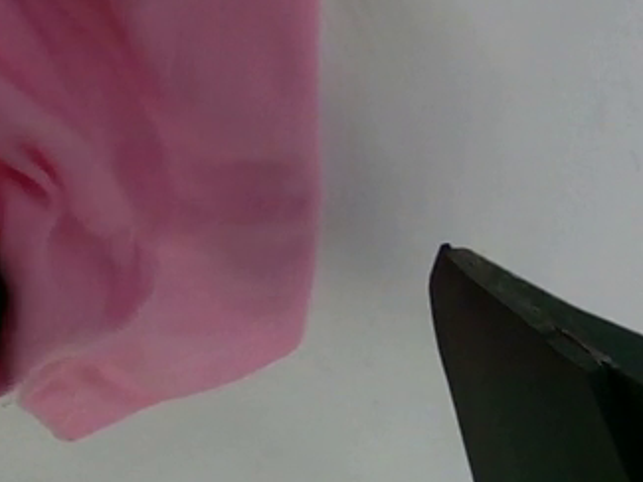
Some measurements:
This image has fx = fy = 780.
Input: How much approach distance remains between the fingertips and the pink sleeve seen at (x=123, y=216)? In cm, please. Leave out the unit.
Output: 2.0
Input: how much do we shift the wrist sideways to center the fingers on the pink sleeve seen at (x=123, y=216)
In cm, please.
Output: left by 2.0
